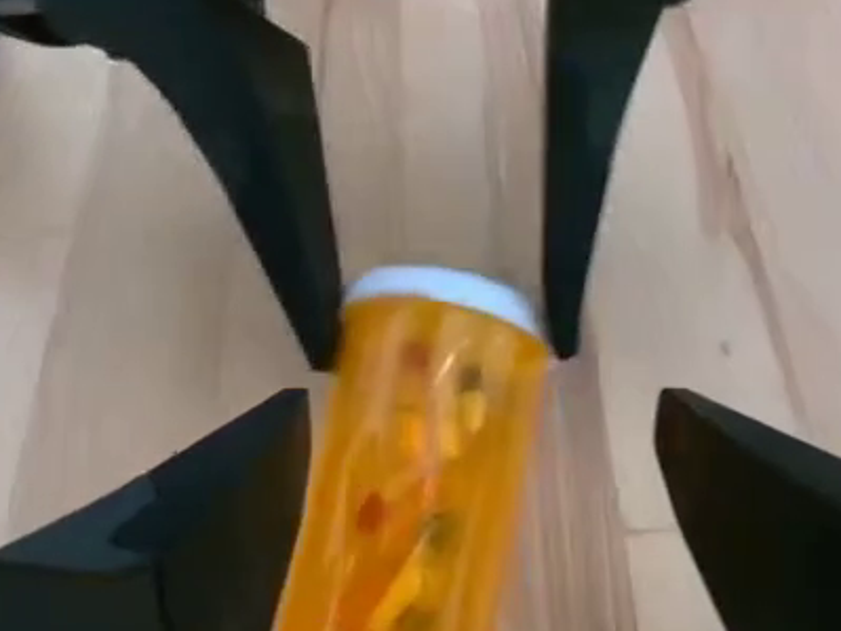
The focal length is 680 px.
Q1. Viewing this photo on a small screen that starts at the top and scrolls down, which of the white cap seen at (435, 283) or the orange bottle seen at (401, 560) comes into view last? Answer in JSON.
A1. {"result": "the orange bottle"}

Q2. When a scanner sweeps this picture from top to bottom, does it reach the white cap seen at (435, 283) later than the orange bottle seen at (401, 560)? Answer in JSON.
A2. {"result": "no"}

